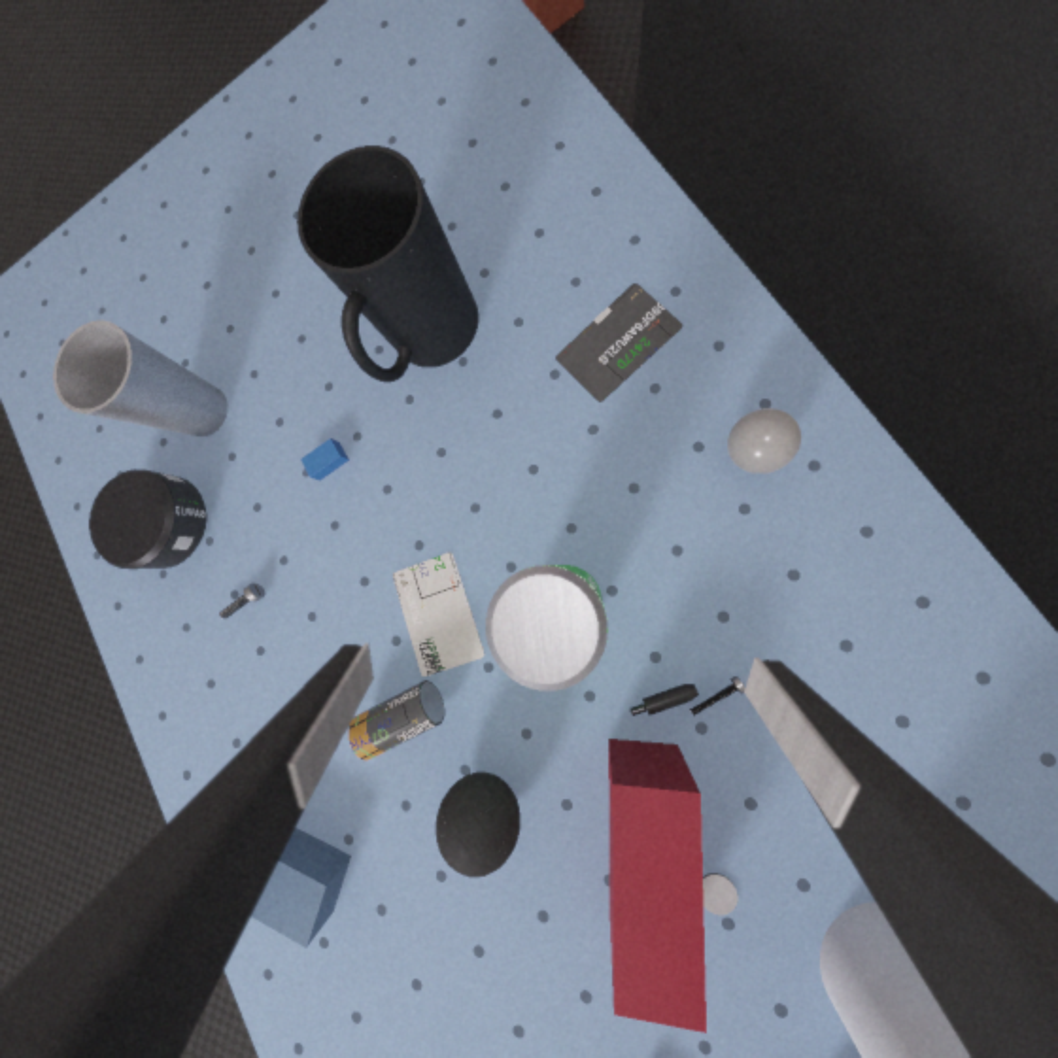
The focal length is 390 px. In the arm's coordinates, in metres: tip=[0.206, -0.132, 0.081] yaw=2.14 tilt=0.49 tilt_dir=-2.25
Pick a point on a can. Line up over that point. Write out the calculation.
Can: pixel (546, 626)
Where the gripper would land: (572, 632)
Error right in the picture ≈ -0.011 m
Error up in the picture ≈ 0.002 m
Picture right, in the arm's axes = (cos(yaw), sin(yaw)) = (cos(2.14), sin(2.14)) = (-0.539, 0.842)
Picture up, in the arm's axes = (-sin(yaw), cos(yaw)) = (-0.842, -0.539)
Move = error right * picture right + error up * picture up = -0.011 * (-0.539, 0.842) + 0.002 * (-0.842, -0.539) = (0.004, -0.010) m
Goal = tip + move = (0.206, -0.132) + (0.004, -0.010) = (0.210, -0.142) m
Length of the move = sqrt(0.004^2 + (-0.010)^2) = 0.011 m
Lined up before moving (within 0.02 m)? 0.011 < 0.02, so yes
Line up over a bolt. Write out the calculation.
Bolt: pixel (720, 696)
Where the gripper would land: (572, 632)
Error right in the picture ≈ 0.095 m
Error up in the picture ≈ -0.057 m
Picture right, in the arm's axes = (cos(yaw), sin(yaw)) = (cos(2.14), sin(2.14)) = (-0.539, 0.842)
Picture up, in the arm's axes = (-sin(yaw), cos(yaw)) = (-0.842, -0.539)
Move = error right * picture right + error up * picture up = 0.095 * (-0.539, 0.842) + (-0.057) * (-0.842, -0.539) = (-0.003, 0.111) m
Goal = tip + move = (0.206, -0.132) + (-0.003, 0.111) = (0.203, -0.021) m
Length of the move = sqrt((-0.003)^2 + 0.111^2) = 0.111 m
Lined up before moving (within 0.02 m)? 0.111 >= 0.02, so no
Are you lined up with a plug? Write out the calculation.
Plug: pixel (665, 699)
Where the gripper would land: (572, 632)
Error right in the picture ≈ 0.059 m
Error up in the picture ≈ -0.062 m
Picture right, in the arm's axes = (cos(yaw), sin(yaw)) = (cos(2.14), sin(2.14)) = (-0.539, 0.842)
Picture up, in the arm's axes = (-sin(yaw), cos(yaw)) = (-0.842, -0.539)
Move = error right * picture right + error up * picture up = 0.059 * (-0.539, 0.842) + (-0.062) * (-0.842, -0.539) = (0.020, 0.083) m
Goal = tip + move = (0.206, -0.132) + (0.020, 0.083) = (0.226, -0.049) m
Length of the move = sqrt(0.020^2 + 0.083^2) = 0.085 m
Lined up (within 0.02 m)? 0.085 >= 0.02, so no
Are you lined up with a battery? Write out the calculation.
Battery: pixel (395, 720)
Where the gripper would land: (572, 632)
Error right in the picture ≈ -0.126 m
Error up in the picture ≈ -0.086 m
Picture right, in the arm's axes = (cos(yaw), sin(yaw)) = (cos(2.14), sin(2.14)) = (-0.539, 0.842)
Picture up, in the arm's axes = (-sin(yaw), cos(yaw)) = (-0.842, -0.539)
Move = error right * picture right + error up * picture up = -0.126 * (-0.539, 0.842) + (-0.086) * (-0.842, -0.539) = (0.140, -0.060) m
Goal = tip + move = (0.206, -0.132) + (0.140, -0.060) = (0.346, -0.192) m
Length of the move = sqrt(0.140^2 + (-0.060)^2) = 0.152 m
Lined up (within 0.02 m)? 0.152 >= 0.02, so no
